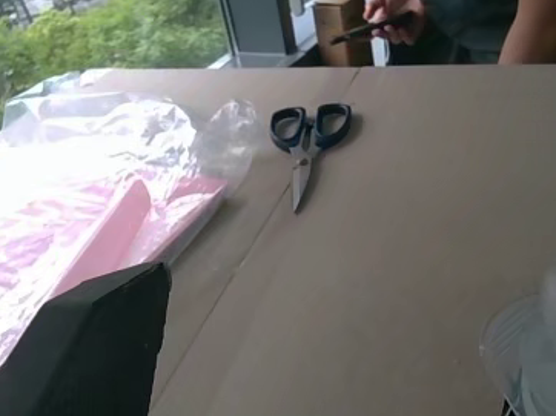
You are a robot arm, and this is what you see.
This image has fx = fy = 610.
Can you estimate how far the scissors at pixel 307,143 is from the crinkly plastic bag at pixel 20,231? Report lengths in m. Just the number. 0.238
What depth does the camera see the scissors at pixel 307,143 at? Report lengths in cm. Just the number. 53.9
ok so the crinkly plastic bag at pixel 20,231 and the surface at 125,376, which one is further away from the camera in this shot crinkly plastic bag at pixel 20,231
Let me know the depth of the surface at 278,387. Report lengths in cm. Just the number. 32.5
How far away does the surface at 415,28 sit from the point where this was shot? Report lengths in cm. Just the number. 97.4
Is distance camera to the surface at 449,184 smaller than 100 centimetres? Yes
